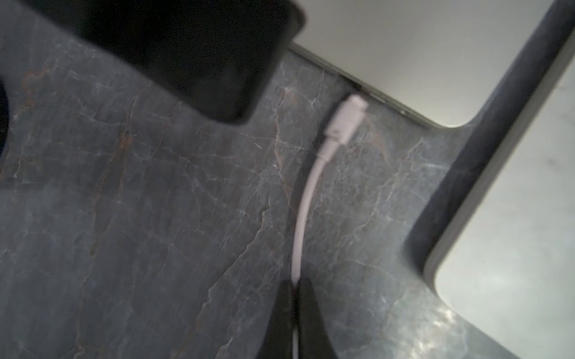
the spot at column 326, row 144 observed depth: 97 millimeters
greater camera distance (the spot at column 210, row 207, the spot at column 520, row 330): the spot at column 210, row 207
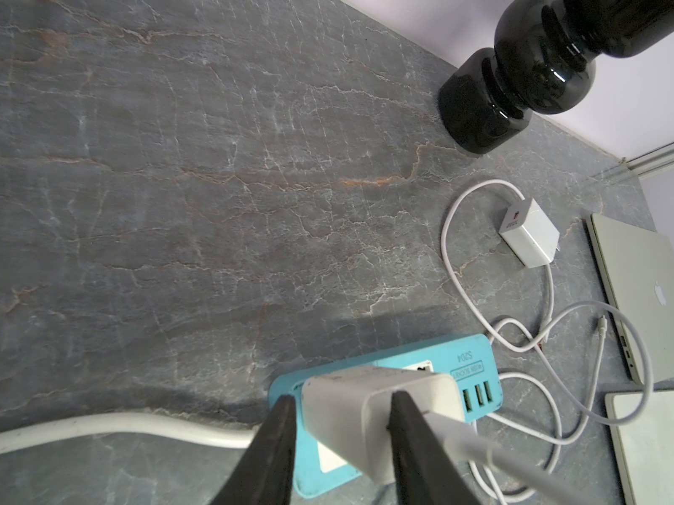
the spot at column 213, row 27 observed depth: 209 millimeters
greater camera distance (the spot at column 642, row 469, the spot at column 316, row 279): the spot at column 642, row 469
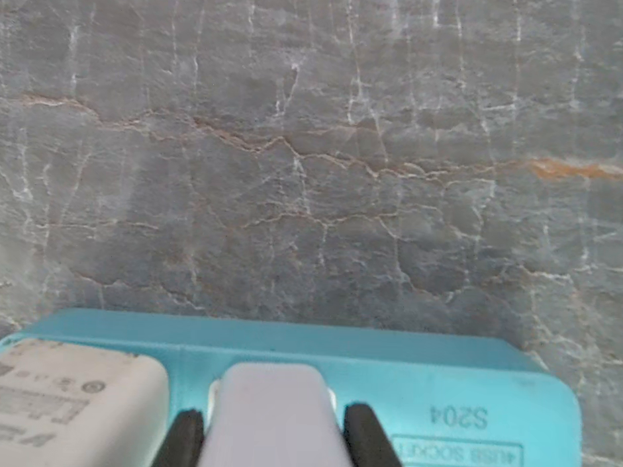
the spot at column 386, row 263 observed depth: 154 millimeters
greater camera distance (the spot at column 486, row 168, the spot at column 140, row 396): the spot at column 486, row 168
